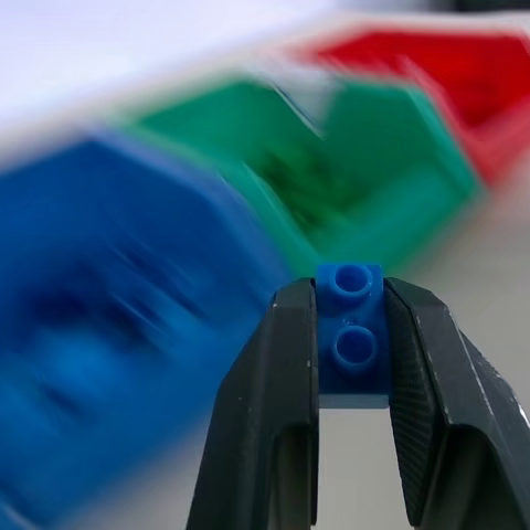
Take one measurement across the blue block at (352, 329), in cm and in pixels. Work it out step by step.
True span ≈ 2.9 cm
Endpoints: (350, 264), (356, 406)
Apparent span = √((356 − 350)² + (406 − 264)²) = 142 px
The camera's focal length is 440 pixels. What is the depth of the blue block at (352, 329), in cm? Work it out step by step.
Distance = focal length × true span / apparent span = 440 × 2.9 / 142 = 9.0 cm
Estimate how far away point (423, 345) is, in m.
0.069
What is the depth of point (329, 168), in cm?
29.0
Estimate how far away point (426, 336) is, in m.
0.070
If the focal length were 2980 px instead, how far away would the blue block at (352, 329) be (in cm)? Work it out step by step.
Distance = focal length × true span / apparent span = 2980 × 2.9 / 142 = 60.9 cm
